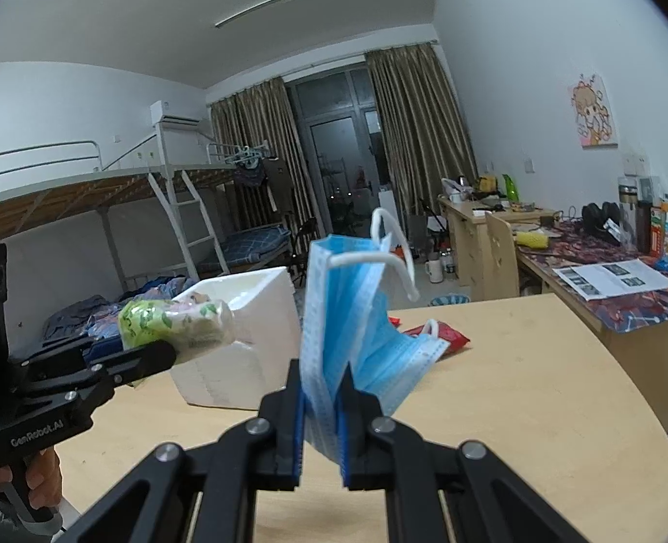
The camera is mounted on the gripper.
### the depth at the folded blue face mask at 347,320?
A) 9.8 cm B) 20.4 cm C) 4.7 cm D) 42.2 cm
A) 9.8 cm

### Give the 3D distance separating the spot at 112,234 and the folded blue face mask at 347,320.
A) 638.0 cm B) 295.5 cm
B) 295.5 cm

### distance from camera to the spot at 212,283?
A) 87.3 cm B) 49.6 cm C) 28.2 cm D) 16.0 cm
B) 49.6 cm

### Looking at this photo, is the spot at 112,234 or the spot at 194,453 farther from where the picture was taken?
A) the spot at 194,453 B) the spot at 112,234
B) the spot at 112,234

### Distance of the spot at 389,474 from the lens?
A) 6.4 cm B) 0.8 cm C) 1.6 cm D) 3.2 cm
A) 6.4 cm

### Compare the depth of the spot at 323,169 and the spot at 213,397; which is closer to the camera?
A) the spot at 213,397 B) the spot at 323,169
A) the spot at 213,397

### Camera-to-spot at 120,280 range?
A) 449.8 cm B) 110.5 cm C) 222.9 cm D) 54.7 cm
C) 222.9 cm

